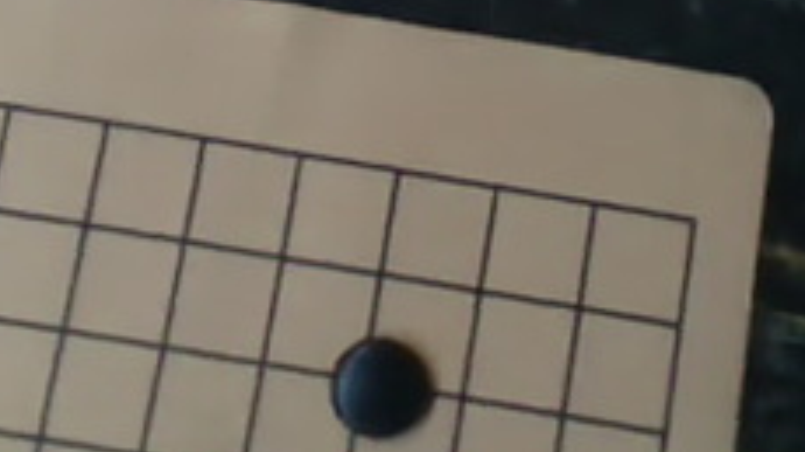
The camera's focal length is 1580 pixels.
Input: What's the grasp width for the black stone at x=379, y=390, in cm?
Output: 2.2 cm
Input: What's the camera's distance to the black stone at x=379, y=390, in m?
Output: 0.349 m
